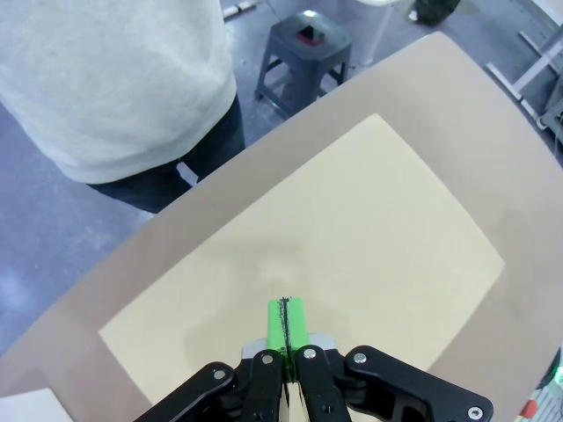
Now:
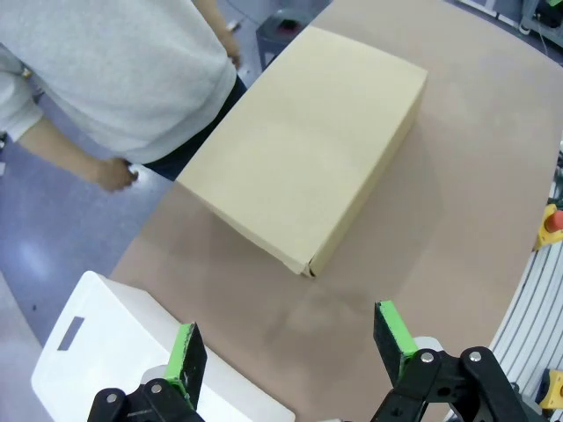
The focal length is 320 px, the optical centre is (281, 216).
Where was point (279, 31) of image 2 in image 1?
[297, 36]
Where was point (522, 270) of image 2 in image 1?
out of view
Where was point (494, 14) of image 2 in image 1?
[519, 97]
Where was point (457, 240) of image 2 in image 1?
out of view
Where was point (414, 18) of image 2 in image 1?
[484, 123]
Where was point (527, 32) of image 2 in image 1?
[543, 127]
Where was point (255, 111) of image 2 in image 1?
[245, 260]
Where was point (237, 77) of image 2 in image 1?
[231, 99]
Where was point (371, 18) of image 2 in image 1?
[436, 102]
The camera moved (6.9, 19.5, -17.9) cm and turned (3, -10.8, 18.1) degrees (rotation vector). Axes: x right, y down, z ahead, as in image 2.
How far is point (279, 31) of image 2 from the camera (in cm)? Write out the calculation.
Match in image 1: (297, 36)
Lens distortion: too large to triangulate
Estimated depth ≈ 126.8 cm
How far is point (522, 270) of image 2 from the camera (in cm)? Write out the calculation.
Match in image 1: out of view, so can't triangulate
Estimated depth ≈ 40.9 cm
